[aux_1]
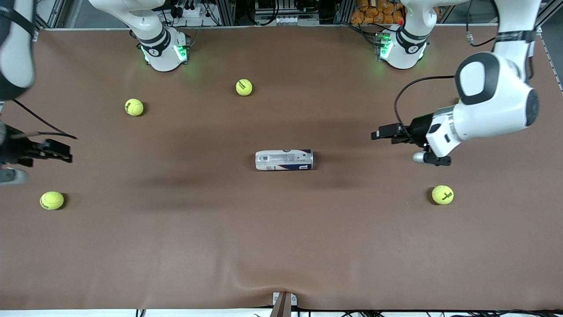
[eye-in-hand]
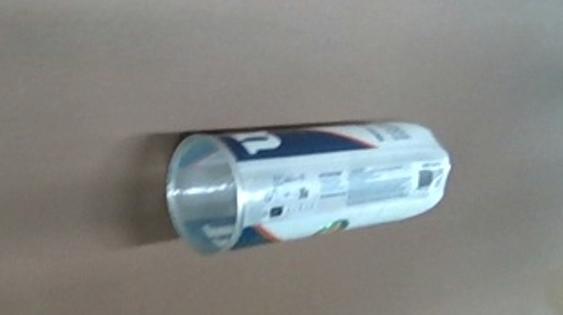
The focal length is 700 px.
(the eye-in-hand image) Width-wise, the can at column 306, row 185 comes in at 7.1 cm.
